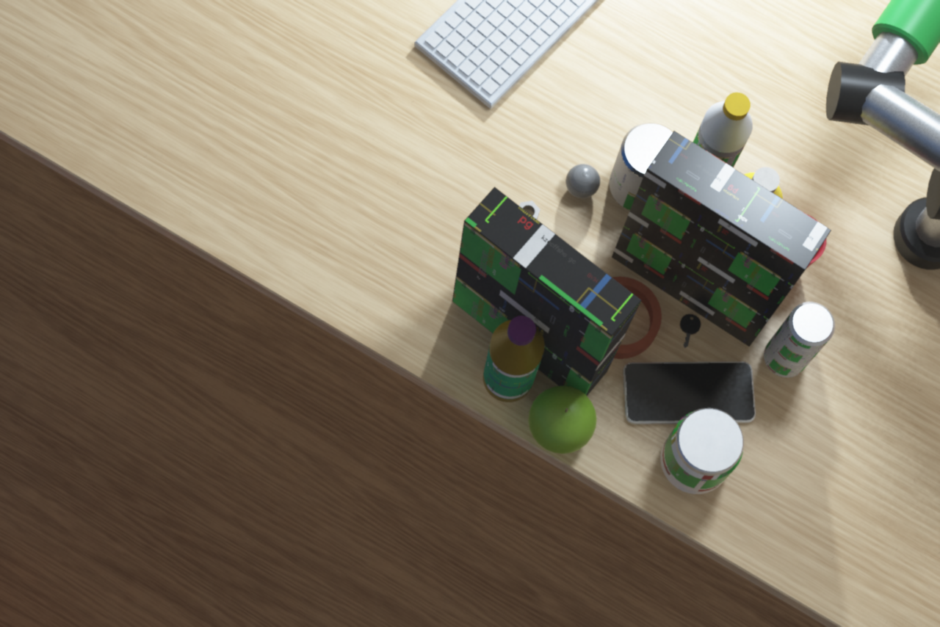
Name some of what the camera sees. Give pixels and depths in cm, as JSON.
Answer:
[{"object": "phone", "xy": [687, 390], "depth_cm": 196.9}, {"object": "bottle", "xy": [726, 128], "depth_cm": 193.0}]

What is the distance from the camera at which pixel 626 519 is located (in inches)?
108.92

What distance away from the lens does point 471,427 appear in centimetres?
280.1

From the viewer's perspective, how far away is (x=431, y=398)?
9.231 ft

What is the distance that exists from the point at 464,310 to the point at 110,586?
1.003m

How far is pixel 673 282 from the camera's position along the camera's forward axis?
1.976m

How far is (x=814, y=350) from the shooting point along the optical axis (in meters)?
1.885

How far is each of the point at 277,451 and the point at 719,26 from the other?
108.5cm

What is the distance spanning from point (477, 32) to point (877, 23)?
0.508 metres

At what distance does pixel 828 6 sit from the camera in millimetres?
2156

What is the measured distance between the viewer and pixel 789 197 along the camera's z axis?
6.780ft

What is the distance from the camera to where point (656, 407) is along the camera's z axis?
196.1 cm

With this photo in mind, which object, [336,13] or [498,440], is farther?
[498,440]

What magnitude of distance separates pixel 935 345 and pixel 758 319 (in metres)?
0.254

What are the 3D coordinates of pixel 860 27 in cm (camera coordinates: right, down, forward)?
(50.7, -37.2, 214.9)

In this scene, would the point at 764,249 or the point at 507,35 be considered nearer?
the point at 764,249

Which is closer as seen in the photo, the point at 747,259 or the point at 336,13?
the point at 747,259

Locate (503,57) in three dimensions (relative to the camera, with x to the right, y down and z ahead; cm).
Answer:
(4.2, -32.3, 208.6)
